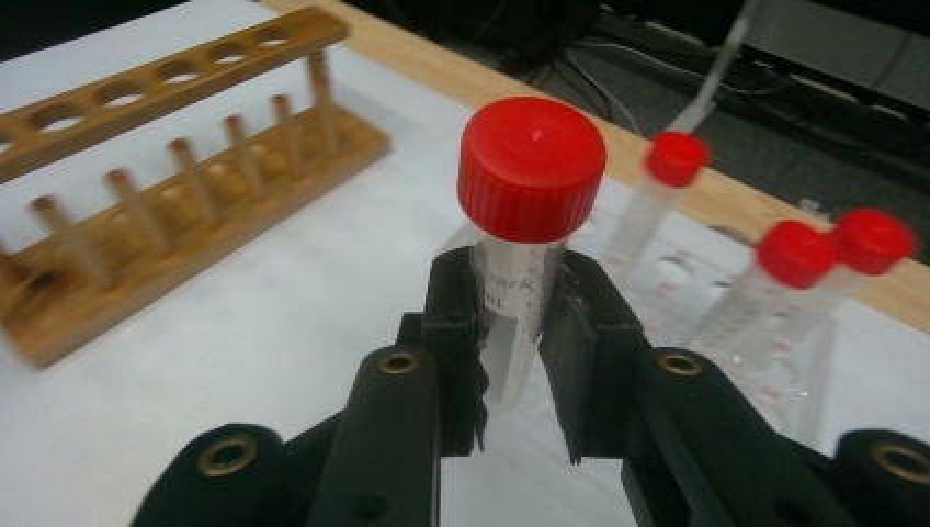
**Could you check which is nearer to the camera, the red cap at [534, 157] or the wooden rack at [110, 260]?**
The red cap

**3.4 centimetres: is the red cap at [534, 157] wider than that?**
No

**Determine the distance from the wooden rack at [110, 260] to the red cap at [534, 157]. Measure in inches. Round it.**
11 inches

